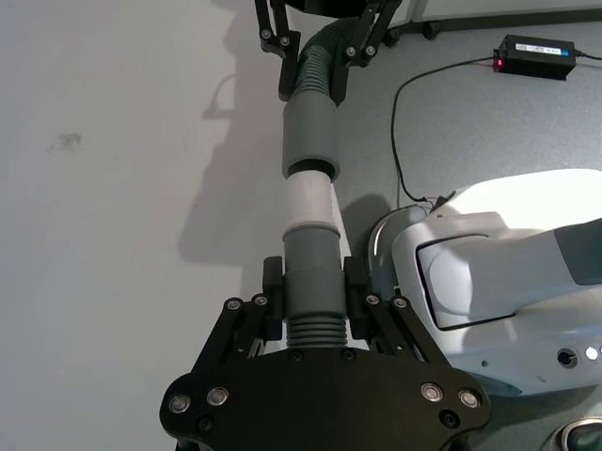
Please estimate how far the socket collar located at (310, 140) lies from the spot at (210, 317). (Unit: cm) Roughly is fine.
About 15 centimetres
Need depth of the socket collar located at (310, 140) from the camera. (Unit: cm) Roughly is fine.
About 18 centimetres
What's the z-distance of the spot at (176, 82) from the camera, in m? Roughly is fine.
About 0.32 metres
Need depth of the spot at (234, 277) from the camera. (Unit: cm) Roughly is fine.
About 27 centimetres
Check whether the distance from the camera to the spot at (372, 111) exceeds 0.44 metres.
Yep
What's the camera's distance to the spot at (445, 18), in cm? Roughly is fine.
About 113 centimetres
